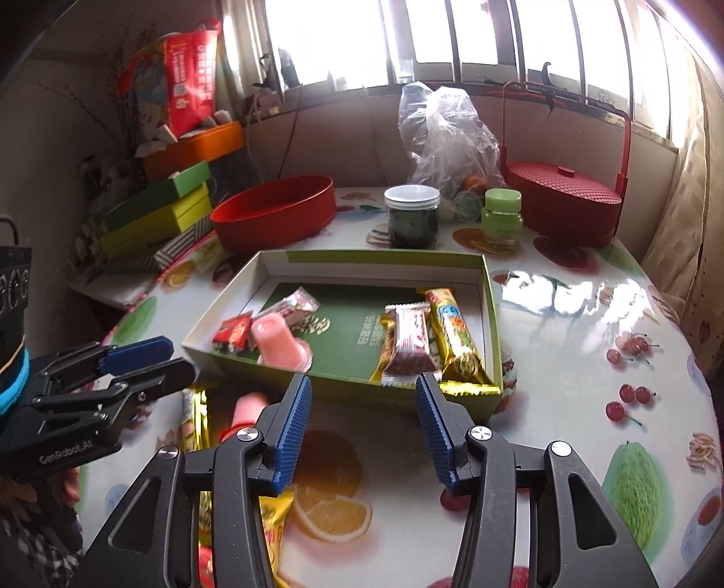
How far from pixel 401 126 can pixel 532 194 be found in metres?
0.241

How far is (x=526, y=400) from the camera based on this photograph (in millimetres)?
165

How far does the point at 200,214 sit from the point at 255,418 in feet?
1.757

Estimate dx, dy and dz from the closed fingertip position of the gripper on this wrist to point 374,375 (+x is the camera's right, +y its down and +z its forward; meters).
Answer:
(0.008, 0.009, 0.055)

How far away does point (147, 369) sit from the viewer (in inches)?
4.68

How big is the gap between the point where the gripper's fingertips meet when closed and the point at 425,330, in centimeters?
6.6

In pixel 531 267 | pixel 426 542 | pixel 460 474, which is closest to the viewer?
pixel 460 474

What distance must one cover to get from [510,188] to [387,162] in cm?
30.5

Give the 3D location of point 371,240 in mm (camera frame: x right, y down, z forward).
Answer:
(14, -90, 364)

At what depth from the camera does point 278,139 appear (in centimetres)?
59.4

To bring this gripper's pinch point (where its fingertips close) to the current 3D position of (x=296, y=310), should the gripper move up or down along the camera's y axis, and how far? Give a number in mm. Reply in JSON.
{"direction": "up", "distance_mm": 35}

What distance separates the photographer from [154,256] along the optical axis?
0.396 meters

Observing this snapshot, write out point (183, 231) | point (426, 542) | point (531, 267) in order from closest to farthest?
point (426, 542)
point (531, 267)
point (183, 231)

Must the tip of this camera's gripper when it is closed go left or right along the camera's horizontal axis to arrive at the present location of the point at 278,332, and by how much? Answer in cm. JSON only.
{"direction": "left", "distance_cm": 6.0}

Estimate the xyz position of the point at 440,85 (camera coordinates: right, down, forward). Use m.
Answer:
(0.164, -0.460, 0.423)

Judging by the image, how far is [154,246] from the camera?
0.457 m

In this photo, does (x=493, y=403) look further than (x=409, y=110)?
No

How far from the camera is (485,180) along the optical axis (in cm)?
35.6

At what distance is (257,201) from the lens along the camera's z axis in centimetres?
51.1

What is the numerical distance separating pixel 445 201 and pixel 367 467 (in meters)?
0.354

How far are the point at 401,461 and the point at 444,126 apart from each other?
406 mm

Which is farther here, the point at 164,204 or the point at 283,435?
the point at 164,204

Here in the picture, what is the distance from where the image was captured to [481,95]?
402mm

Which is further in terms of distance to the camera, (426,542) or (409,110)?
(409,110)

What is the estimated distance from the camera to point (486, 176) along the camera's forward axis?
0.354m

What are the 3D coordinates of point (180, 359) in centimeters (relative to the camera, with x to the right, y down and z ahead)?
(-10.5, 3.0, 13.6)

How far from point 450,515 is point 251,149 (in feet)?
2.659
